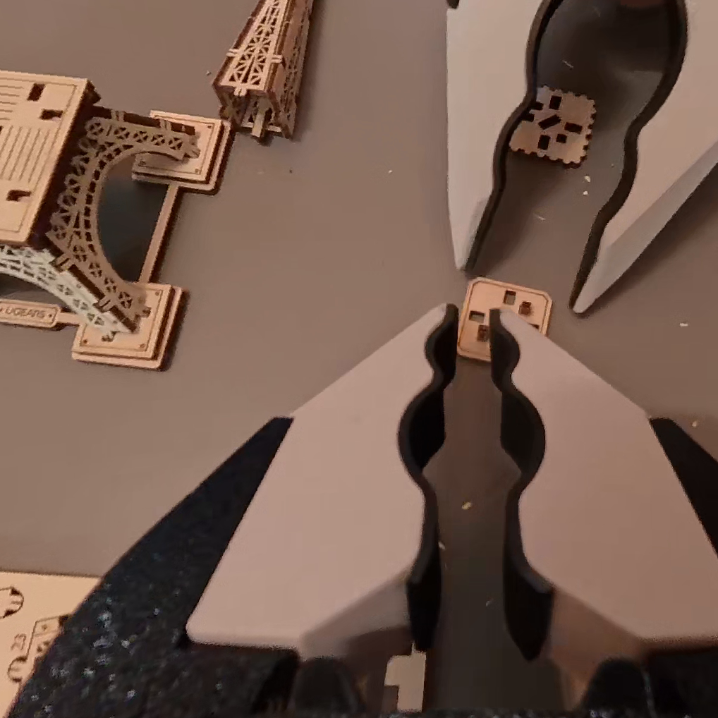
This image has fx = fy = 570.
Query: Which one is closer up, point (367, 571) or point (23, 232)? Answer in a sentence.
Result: Point (367, 571) is the nearer one.
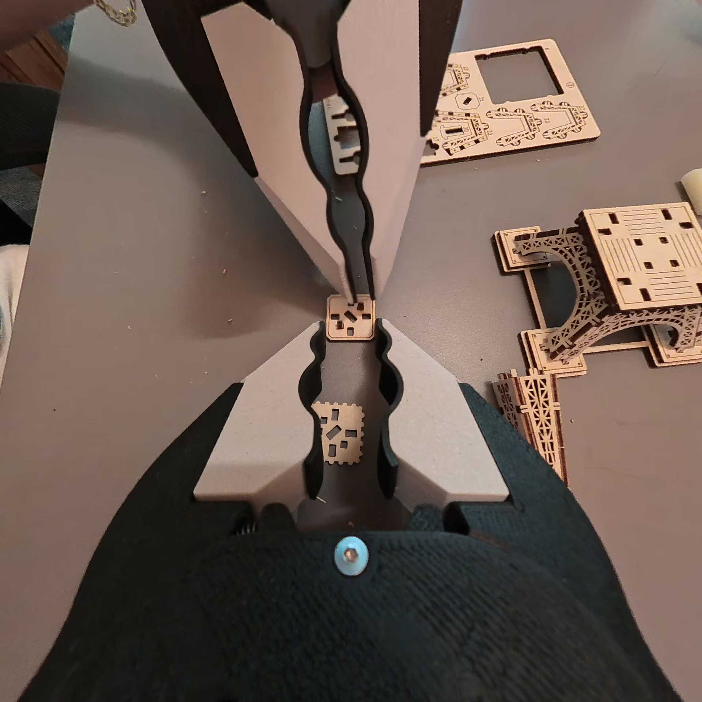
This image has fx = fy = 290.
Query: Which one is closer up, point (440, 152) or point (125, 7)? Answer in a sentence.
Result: Point (440, 152) is the nearer one.
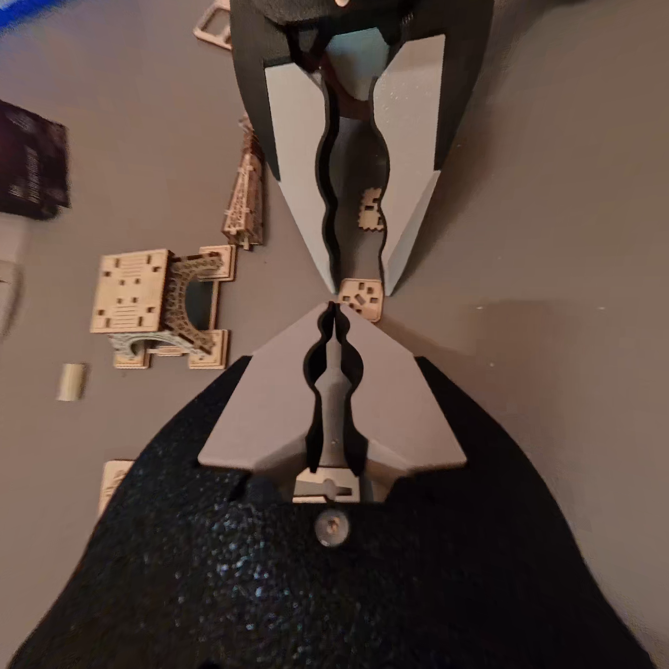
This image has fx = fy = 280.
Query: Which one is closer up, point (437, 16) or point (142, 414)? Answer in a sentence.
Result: Point (437, 16) is the nearer one.
